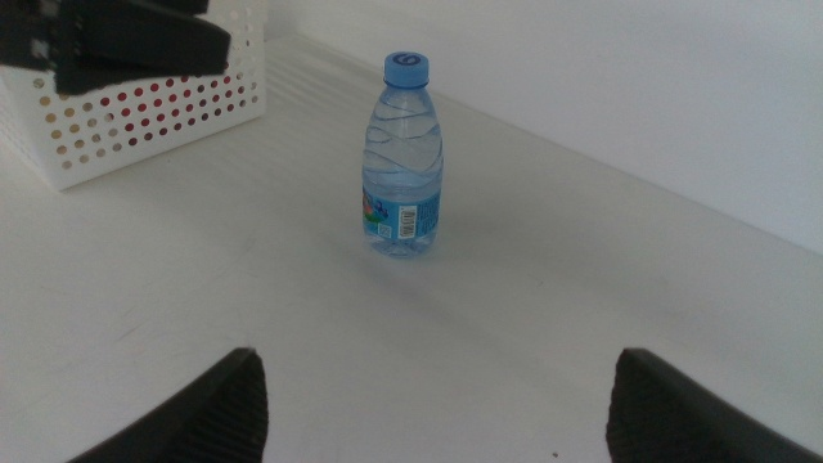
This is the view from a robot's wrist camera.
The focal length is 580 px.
### In standard pixel coordinates, does the bottle at pixel (x=404, y=162) have a smaller x-coordinate than the dustbin?
no

### To carry something from the dustbin over to the bottle at pixel (x=404, y=162), which direction in the camera image does the arm travel, left or right?
right

